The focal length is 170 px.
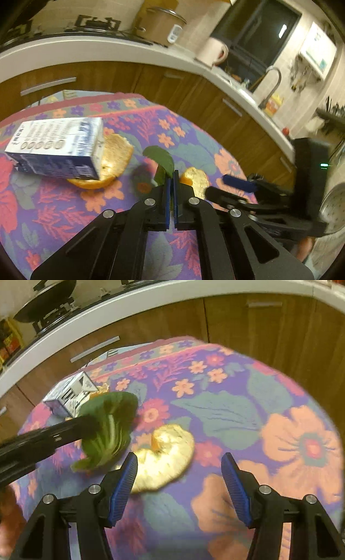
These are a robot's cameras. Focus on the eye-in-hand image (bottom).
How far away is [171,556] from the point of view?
10.9 centimetres

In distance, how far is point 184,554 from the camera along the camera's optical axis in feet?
0.355

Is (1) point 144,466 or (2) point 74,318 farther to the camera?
(2) point 74,318

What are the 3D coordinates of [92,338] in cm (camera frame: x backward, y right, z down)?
(-34.4, -19.7, -19.7)

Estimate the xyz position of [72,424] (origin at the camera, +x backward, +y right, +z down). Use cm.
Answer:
(-12.1, -8.3, 0.4)

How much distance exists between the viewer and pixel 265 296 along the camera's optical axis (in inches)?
13.37

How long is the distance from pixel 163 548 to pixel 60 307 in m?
0.802

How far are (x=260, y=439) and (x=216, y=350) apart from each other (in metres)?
0.168

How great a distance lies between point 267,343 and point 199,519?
23.35 inches

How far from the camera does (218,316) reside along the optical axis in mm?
381

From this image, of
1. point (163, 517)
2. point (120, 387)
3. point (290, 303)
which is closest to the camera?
point (163, 517)

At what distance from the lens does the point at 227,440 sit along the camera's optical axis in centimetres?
16.1

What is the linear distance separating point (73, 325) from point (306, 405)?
465 mm

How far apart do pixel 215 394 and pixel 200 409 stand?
0.099 ft

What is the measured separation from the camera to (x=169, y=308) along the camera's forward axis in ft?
1.124

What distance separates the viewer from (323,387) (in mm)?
481

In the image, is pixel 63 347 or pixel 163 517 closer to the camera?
pixel 163 517

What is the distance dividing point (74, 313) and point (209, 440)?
47.9 centimetres

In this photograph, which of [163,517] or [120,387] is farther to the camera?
[120,387]

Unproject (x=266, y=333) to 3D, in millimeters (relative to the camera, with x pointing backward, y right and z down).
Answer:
(-448, 312, -290)

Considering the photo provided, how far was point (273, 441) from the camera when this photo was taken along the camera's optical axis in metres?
0.145

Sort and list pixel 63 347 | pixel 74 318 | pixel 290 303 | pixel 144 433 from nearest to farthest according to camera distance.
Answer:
pixel 144 433 → pixel 74 318 → pixel 63 347 → pixel 290 303

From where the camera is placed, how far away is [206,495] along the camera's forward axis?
136mm
